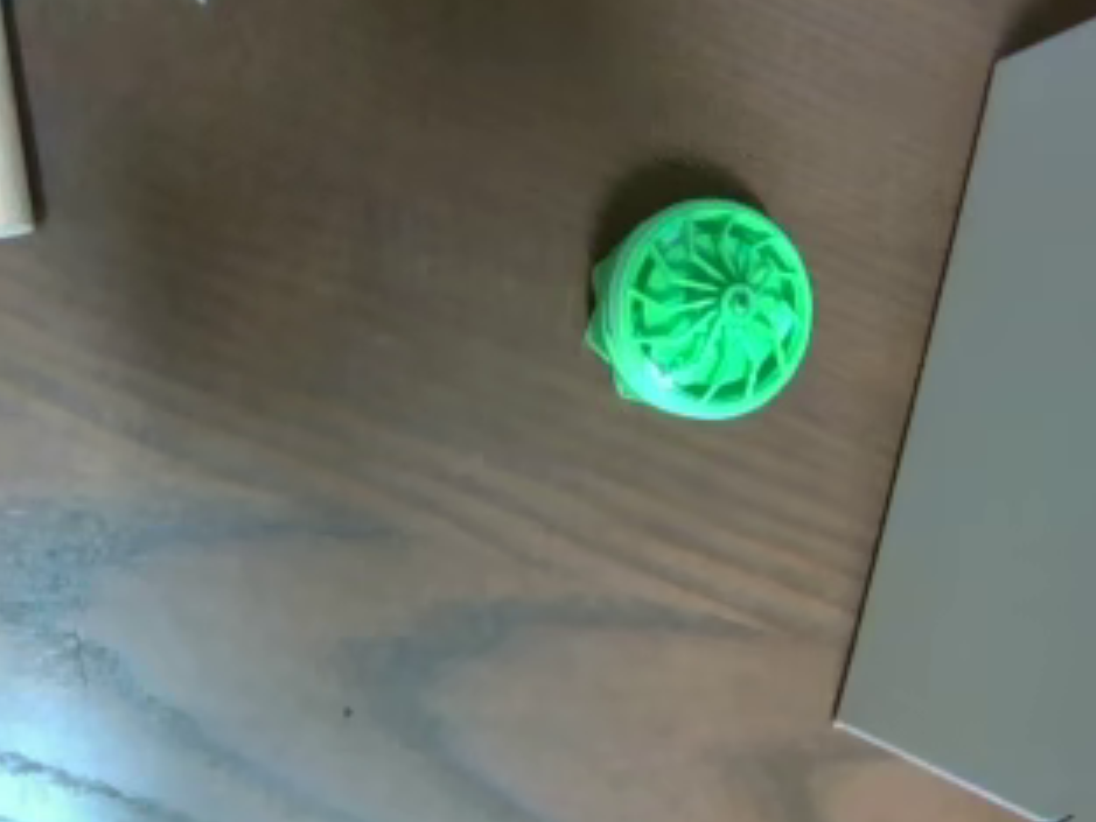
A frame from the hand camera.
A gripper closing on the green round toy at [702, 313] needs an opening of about 5 cm.
